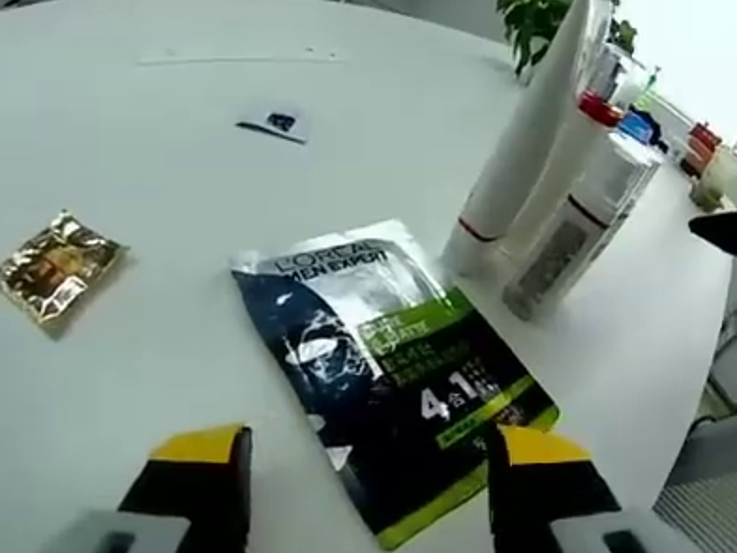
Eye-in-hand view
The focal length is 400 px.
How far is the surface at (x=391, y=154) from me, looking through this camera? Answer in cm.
The range from the camera to the surface at (x=391, y=154) is 33.6 cm.
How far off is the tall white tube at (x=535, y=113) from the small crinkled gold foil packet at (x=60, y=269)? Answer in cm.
From the small crinkled gold foil packet at (x=60, y=269) to the tall white tube at (x=535, y=113) it is 25.7 cm.
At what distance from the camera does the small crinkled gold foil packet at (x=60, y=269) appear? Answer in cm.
Relative to the camera, the small crinkled gold foil packet at (x=60, y=269) sits at a depth of 16.2 cm.
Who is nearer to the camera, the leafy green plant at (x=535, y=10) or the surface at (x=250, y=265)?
The nearer to the camera, of the leafy green plant at (x=535, y=10) and the surface at (x=250, y=265), is the surface at (x=250, y=265).
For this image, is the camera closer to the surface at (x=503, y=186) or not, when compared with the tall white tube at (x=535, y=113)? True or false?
False.
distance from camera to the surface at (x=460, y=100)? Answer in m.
From the lens, the surface at (x=460, y=100) is about 0.525 m away.
